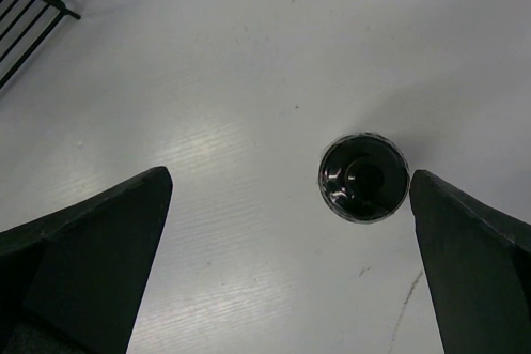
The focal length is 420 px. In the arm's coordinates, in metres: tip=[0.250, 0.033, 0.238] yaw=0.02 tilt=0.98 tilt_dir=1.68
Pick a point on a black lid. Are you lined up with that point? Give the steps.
Black lid: at (364, 170)
Going straight down, the gripper lands at: (321, 175)
Gap right in the picture: about 0.027 m
Gap up in the picture: about 0.003 m
Picture right, in the arm's axes = (cos(yaw), sin(yaw)) = (cos(0.02), sin(0.02)) = (1.000, 0.020)
Picture up, in the arm's axes = (-sin(yaw), cos(yaw)) = (-0.020, 1.000)
Move = gap right * picture right + gap up * picture up = 0.027 * (1.000, 0.020) + 0.003 * (-0.020, 1.000) = (0.027, 0.004) m
Target = tip + move = (0.250, 0.033) + (0.027, 0.004) = (0.277, 0.037) m
Distance to move = sqrt(0.027^2 + 0.004^2) = 0.027 m
Lined up (within 0.02 m)? 0.027 >= 0.02, so no
